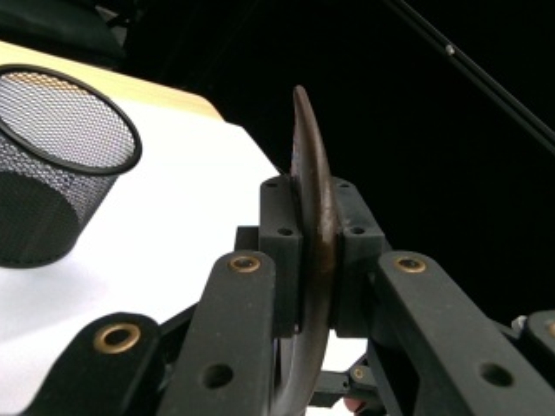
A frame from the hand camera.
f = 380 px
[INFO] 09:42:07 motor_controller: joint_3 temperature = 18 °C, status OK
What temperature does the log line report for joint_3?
18 °C
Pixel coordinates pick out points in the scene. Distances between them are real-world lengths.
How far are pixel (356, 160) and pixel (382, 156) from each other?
Around 8.8cm
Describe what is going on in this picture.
A black gripper is holding a thin, curved brown object between its jaws. Behind it is a white surface with a black mesh container on the left, and the background on the right is very dark.
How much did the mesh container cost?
I can't tell its price from the photo.
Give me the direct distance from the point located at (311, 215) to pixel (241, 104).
Around 144.9cm
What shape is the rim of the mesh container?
Round
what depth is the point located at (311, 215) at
Around 8.9cm
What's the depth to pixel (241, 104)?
Around 147.2cm
